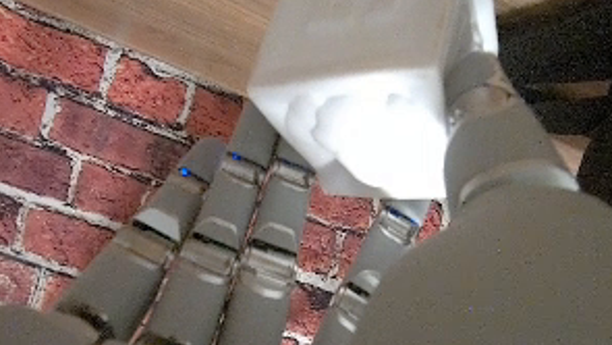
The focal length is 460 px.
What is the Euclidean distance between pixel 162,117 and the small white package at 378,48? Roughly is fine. 55 centimeters
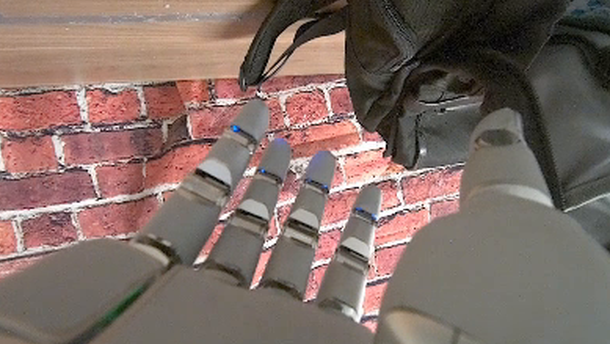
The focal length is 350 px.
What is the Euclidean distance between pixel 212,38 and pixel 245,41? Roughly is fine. 5 centimeters
